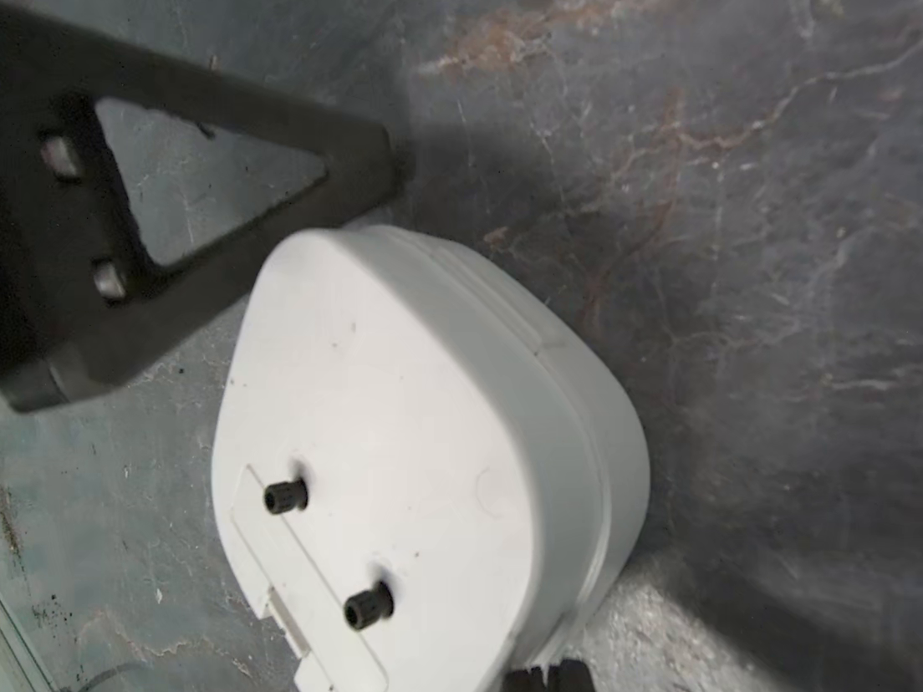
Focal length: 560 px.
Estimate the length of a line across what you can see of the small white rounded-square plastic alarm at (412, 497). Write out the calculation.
Actual size: about 8.4 cm
Edge pixels: (242, 325), (564, 651)
Size in the image = sqrt((564 - 242)^2 + (651 - 325)^2) = 458 px
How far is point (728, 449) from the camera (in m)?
0.104
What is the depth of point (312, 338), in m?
0.098
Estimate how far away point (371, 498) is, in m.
0.093
